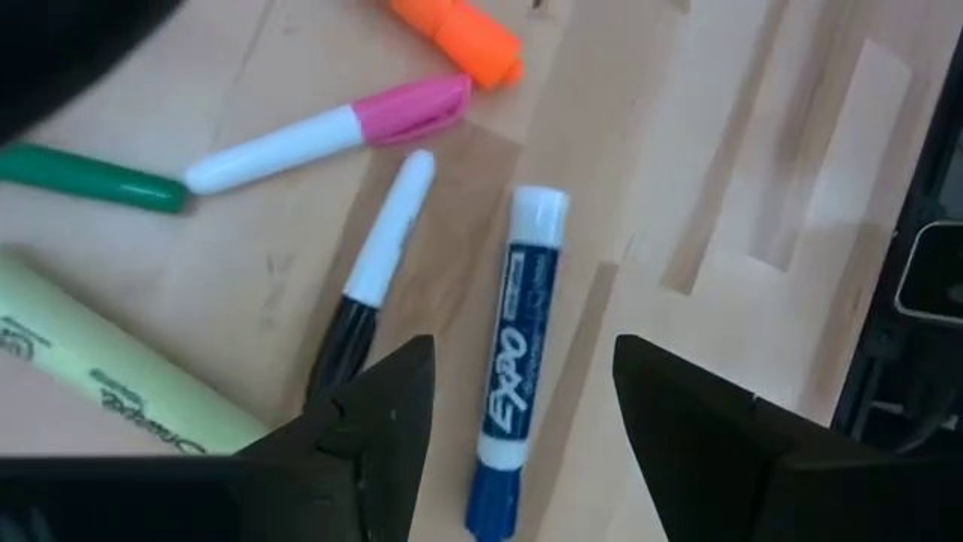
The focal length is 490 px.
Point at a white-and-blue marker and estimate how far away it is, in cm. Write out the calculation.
Location: (539, 204)
Opposite edges: (492, 361), (540, 368)
Apparent size = sqrt((540 - 492)**2 + (368 - 361)**2) = 49 px
True size ~ 1.6 cm
Depth = focal length * true size / apparent size = 490 * 1.6 / 49 = 16.0 cm
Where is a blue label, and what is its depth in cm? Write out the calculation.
Location: (527, 283)
Opposite edges: (504, 438), (534, 245)
Apparent size = sqrt((534 - 504)**2 + (438 - 245)**2) = 195 px
True size ~ 6.3 cm
Depth = focal length * true size / apparent size = 490 * 6.3 / 195 = 15.8 cm
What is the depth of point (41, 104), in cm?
12.9
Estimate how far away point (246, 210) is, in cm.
14.5
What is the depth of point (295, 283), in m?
0.151
